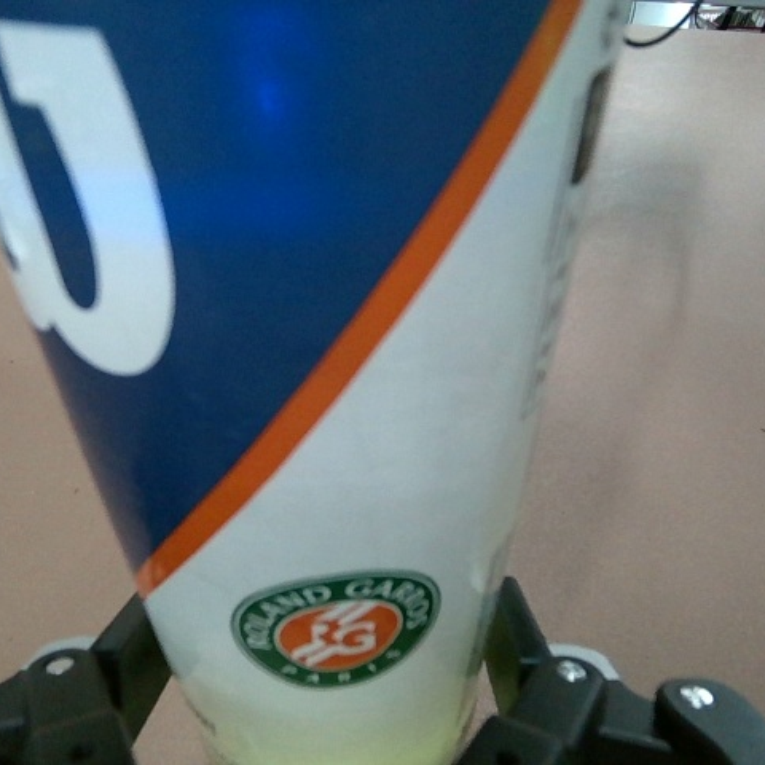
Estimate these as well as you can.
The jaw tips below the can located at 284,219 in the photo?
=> yes
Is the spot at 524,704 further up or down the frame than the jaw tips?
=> down
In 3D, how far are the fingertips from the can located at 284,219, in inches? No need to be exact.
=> 5
